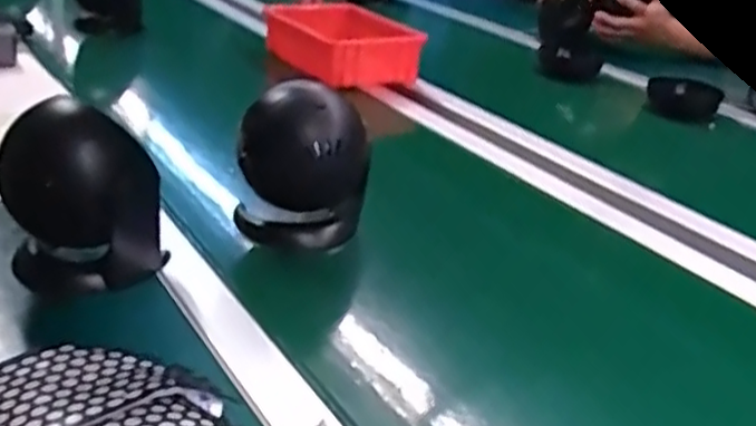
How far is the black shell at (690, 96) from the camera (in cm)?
129.8
